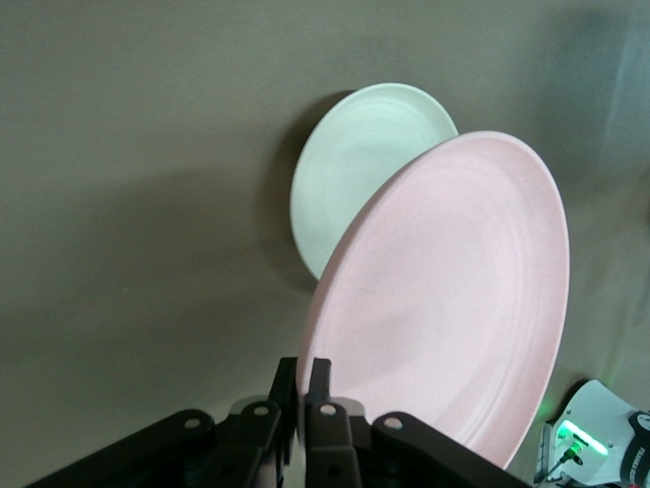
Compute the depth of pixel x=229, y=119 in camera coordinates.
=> About 11.5 inches from the camera.
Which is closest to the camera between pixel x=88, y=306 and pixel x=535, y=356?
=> Pixel x=535, y=356 is the nearer one.
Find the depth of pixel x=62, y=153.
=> 9.7 inches.
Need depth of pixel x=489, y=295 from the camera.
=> Roughly 8.4 inches from the viewpoint.
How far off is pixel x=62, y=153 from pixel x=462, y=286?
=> It's about 10.0 inches.
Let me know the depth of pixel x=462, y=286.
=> The depth is 8.0 inches.
